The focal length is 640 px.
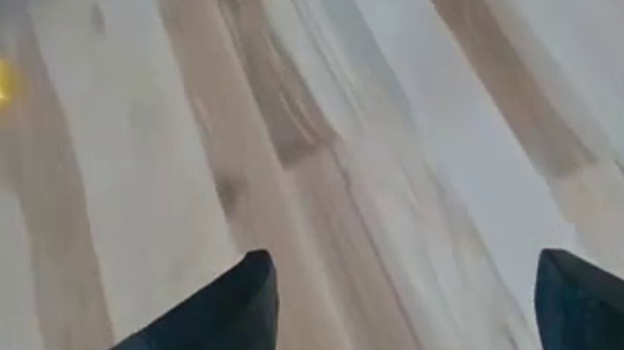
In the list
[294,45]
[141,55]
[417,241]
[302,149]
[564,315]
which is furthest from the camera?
[141,55]

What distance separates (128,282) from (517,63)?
0.893ft

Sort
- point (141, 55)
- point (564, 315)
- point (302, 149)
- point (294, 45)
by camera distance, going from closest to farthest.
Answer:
1. point (564, 315)
2. point (302, 149)
3. point (294, 45)
4. point (141, 55)

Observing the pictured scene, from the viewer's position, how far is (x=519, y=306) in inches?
12.51

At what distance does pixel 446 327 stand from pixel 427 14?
0.201 meters

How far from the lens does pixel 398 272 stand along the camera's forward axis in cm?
34.5

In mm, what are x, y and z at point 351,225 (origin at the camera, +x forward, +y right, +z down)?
(365, 23, 29)

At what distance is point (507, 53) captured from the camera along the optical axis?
378 millimetres

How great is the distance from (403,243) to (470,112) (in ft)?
0.291

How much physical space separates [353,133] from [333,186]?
0.036 metres

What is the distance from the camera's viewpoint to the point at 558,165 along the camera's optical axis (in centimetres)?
34.0

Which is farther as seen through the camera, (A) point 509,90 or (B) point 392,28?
(B) point 392,28

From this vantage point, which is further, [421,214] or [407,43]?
[407,43]

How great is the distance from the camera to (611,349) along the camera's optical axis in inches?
3.06

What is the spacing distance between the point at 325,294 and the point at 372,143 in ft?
0.311

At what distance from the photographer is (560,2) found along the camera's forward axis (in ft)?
1.246

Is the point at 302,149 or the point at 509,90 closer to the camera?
the point at 509,90

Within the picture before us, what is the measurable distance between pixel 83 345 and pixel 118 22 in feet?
0.800

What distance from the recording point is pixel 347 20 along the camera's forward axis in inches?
16.76

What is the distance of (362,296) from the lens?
0.346 metres

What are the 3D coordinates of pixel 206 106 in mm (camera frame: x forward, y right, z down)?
(434, -70, -46)

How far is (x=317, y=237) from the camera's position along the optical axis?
36.9 centimetres

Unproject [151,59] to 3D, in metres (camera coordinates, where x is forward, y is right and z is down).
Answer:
(0.467, -0.115, -0.084)
